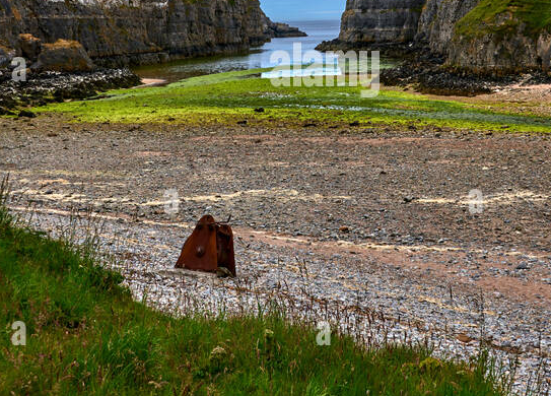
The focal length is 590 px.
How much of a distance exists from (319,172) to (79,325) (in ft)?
70.2

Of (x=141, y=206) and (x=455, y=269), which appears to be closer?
(x=455, y=269)

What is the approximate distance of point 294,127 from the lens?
43055mm

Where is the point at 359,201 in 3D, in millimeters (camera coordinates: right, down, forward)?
(3409, 59, 23561)

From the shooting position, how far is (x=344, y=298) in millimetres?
13553

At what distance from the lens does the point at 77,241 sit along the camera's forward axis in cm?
1606

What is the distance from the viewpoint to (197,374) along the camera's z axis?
22.5 feet

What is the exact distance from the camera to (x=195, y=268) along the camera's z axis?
1449 cm

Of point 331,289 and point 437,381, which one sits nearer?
point 437,381

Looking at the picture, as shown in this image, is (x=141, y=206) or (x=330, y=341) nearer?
(x=330, y=341)

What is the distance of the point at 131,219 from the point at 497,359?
1423 centimetres

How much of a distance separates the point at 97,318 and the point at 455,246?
12433 millimetres

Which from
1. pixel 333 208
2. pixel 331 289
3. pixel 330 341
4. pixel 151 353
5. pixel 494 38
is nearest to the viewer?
pixel 151 353

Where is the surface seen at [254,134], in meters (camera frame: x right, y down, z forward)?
(-1.36, -4.51, 40.78)

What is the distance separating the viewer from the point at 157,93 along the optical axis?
6622 cm

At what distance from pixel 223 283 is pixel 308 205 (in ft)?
33.0

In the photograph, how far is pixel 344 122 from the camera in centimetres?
4473

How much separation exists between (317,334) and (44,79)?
80.2 metres

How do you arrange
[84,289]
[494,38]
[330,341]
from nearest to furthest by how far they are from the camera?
[330,341] → [84,289] → [494,38]

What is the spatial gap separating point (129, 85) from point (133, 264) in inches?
2698

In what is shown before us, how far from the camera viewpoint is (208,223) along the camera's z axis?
1456 cm

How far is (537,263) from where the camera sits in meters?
16.4

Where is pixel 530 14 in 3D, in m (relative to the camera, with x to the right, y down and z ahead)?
(33.13, -23.75, 71.92)
